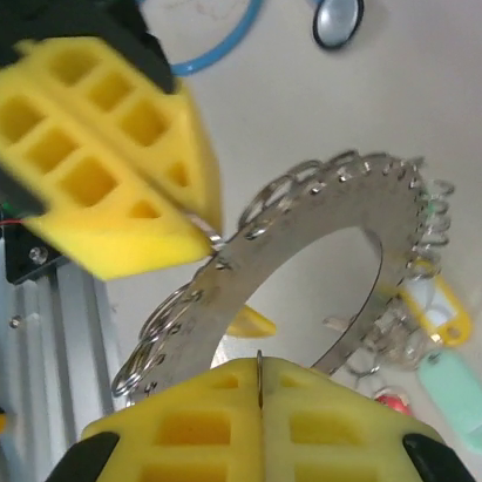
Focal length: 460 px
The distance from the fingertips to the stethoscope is 0.293 m.
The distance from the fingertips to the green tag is 0.160 m.
